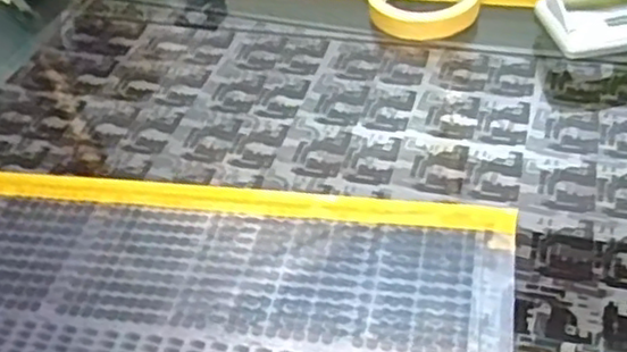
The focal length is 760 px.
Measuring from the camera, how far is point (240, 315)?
46.2cm

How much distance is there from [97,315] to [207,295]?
68 mm

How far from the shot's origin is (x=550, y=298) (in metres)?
0.450

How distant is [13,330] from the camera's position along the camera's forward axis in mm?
472

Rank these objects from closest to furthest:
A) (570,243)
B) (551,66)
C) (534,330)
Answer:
(534,330)
(570,243)
(551,66)

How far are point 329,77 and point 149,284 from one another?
23.9 centimetres

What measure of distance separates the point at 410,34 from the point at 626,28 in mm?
179

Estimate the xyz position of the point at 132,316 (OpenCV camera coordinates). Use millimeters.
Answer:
(-110, 85, 470)

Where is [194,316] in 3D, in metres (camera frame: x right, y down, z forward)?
(-0.072, 0.085, 0.465)

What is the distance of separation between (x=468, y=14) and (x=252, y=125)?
221 mm

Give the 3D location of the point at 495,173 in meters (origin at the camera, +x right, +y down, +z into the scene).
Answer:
(0.128, -0.002, 0.532)

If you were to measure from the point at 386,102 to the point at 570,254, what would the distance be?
0.196 meters

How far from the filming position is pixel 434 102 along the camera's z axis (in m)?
0.597

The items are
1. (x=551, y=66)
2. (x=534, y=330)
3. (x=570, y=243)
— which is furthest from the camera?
(x=551, y=66)

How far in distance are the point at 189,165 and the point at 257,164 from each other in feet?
0.168

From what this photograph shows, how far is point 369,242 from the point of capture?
1.615 ft

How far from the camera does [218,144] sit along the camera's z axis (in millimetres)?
583

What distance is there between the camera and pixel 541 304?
447 millimetres

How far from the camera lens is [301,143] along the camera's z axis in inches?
22.62

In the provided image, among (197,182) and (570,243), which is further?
(197,182)

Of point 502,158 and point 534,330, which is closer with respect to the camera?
point 534,330

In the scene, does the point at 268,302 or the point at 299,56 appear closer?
the point at 268,302

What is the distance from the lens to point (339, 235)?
0.500 m
